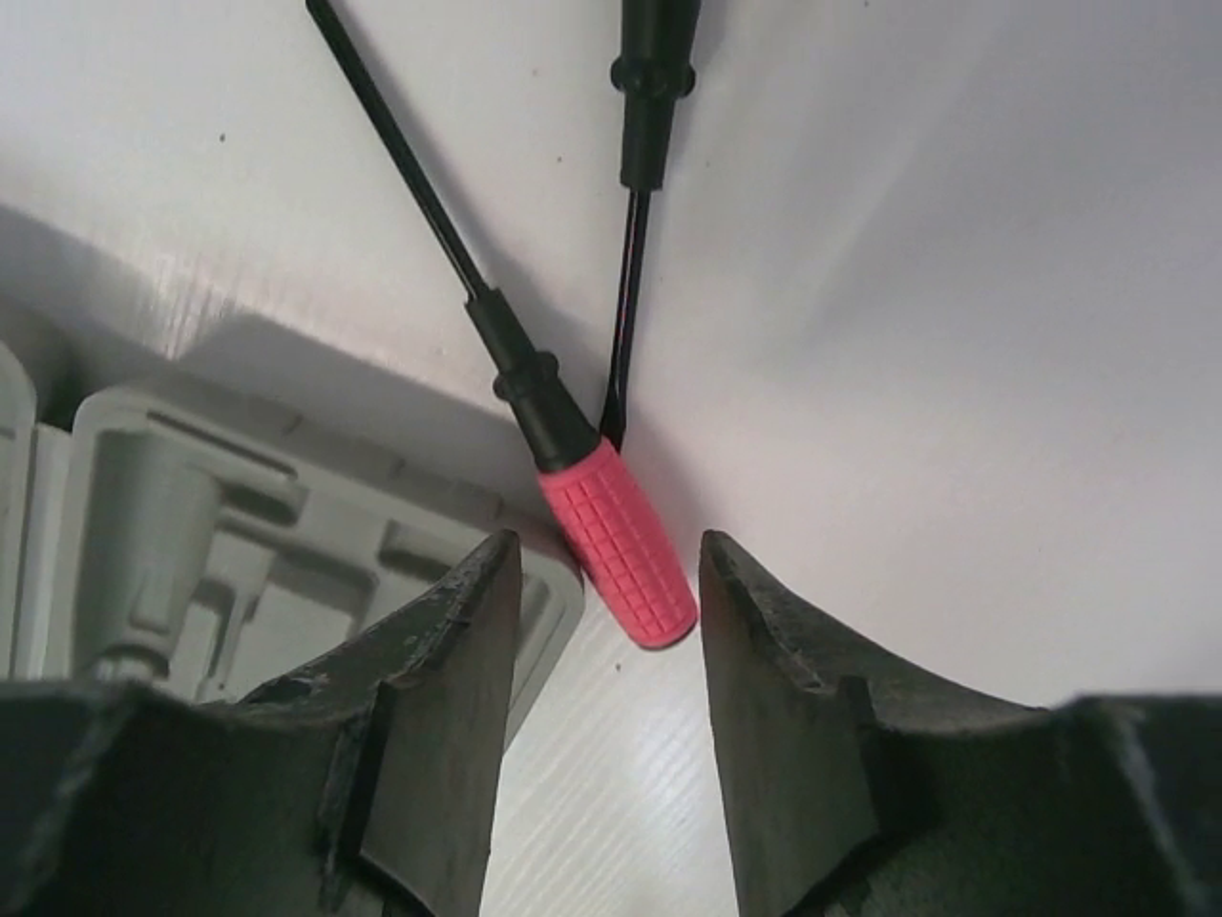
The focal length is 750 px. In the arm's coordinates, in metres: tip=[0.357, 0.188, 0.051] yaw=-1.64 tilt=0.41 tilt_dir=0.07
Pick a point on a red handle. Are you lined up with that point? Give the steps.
Red handle: at (615, 545)
Going straight down, the gripper lands at: (616, 467)
Offset right in the image ≈ 0.000 m
Offset up in the image ≈ -0.020 m
Image right, in the arm's axes = (cos(yaw), sin(yaw)) = (cos(-1.64), sin(-1.64)) = (-0.069, -0.998)
Image up, in the arm's axes = (-sin(yaw), cos(yaw)) = (0.998, -0.069)
Move = offset right × image right + offset up × image up = 0.000 × (-0.069, -0.998) + (-0.020) × (0.998, -0.069) = (-0.020, 0.001) m
New position = tip + move = (0.357, 0.188) + (-0.020, 0.001) = (0.337, 0.189) m
Distance to move = √((-0.020)² + 0.001²) = 0.02002 m
Lined up (within 0.02 m)? 0.02002 ≥ 0.02, so no
